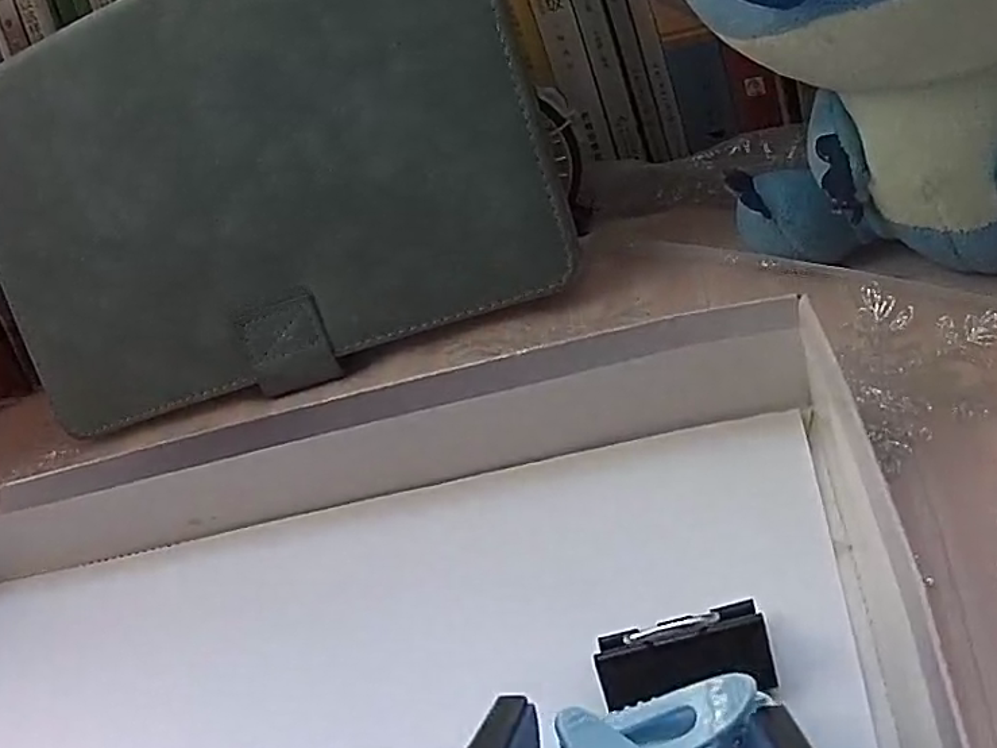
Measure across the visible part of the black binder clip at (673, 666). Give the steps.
Real size ≈ 3.3 cm
Endpoints: (600, 685), (769, 642)
Apparent size = √((769 - 600)² + (685 - 642)²) = 174 px
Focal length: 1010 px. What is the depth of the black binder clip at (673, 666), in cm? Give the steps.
Depth = focal length × real size / apparent size = 1010 × 3.3 / 174 = 19.2 cm
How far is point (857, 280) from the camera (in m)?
0.302
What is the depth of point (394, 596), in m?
0.239
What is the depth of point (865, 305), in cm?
28.9
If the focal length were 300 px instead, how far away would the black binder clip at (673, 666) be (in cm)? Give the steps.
Depth = focal length × real size / apparent size = 300 × 3.3 / 174 = 5.7 cm
